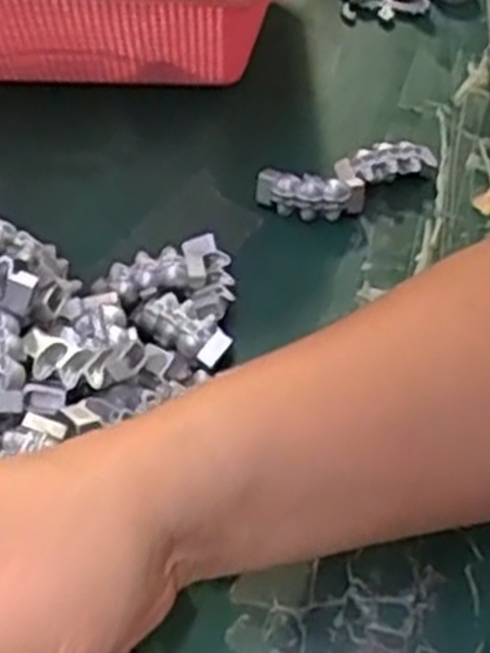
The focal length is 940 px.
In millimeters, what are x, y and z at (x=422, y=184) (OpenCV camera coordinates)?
(85, -68, 448)

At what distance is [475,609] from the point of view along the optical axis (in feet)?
1.08

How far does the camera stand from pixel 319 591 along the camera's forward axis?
0.33m

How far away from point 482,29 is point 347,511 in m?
0.35

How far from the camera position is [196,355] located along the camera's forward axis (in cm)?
37.1

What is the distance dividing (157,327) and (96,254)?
0.189ft

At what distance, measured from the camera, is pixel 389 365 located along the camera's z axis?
0.29m

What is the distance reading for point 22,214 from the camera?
433 mm

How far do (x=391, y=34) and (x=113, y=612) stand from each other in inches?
15.50

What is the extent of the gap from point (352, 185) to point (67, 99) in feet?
0.51

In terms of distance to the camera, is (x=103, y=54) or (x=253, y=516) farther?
(x=103, y=54)

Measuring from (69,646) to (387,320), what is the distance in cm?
14.3

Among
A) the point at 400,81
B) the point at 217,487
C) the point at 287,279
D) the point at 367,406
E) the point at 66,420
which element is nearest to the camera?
the point at 217,487

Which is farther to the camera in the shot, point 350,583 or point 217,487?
point 350,583

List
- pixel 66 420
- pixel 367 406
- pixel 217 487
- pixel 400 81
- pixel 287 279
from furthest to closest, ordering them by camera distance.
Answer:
pixel 400 81 → pixel 287 279 → pixel 66 420 → pixel 367 406 → pixel 217 487

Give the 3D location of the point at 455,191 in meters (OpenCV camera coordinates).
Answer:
(0.101, -0.065, 0.449)

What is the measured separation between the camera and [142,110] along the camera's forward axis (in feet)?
1.58

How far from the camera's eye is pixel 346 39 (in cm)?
51.7

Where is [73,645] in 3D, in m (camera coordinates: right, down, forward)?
(-0.038, 0.071, 0.213)

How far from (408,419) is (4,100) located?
29.3 cm

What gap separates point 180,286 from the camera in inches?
15.45

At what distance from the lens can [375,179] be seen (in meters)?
0.44

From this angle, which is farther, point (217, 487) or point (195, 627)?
point (195, 627)
